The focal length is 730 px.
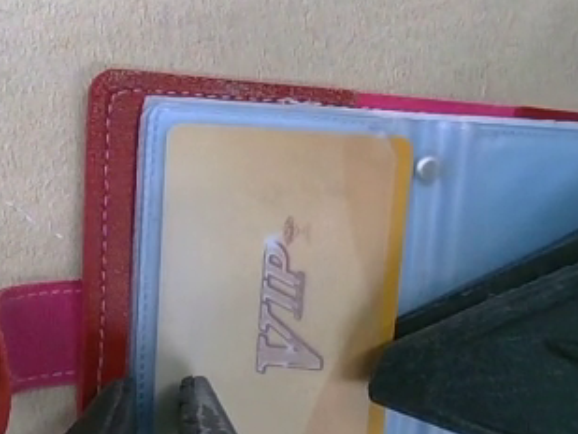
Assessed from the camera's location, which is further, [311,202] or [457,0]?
[457,0]

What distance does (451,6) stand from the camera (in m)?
0.177

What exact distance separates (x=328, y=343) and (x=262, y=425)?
0.075 ft

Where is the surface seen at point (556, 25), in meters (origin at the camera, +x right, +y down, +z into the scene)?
(0.065, -0.047, 0.191)

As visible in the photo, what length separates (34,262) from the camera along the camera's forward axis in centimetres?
13.9

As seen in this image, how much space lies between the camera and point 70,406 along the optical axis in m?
0.144

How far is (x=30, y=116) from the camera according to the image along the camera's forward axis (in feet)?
0.447

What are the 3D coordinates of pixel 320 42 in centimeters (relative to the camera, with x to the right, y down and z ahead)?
(0.6, -3.8, 16.3)

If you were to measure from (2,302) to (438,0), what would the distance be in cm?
11.7

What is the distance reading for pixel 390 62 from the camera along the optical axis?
0.560 feet

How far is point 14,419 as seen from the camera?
0.457 feet

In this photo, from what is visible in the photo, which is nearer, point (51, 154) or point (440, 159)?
point (51, 154)

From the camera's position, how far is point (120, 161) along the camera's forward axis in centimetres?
14.1

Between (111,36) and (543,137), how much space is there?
0.105 metres

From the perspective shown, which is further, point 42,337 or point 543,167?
point 543,167

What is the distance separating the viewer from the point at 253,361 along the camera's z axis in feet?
0.504

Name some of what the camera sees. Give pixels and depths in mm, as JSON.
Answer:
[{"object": "gold card", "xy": [283, 287], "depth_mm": 155}, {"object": "card holder", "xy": [528, 182], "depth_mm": 182}]

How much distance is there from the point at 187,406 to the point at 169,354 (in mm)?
26
